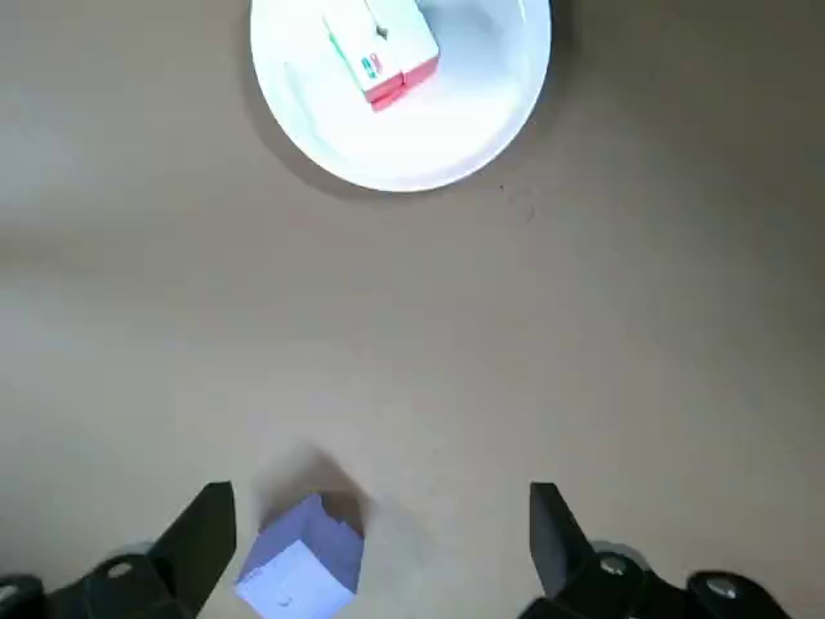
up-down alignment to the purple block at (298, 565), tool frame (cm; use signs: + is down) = 12.7
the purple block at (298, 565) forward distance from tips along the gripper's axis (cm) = 15.0
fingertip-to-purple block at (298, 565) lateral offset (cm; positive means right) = -6.6
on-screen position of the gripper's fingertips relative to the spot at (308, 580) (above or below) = above
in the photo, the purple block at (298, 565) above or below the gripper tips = below
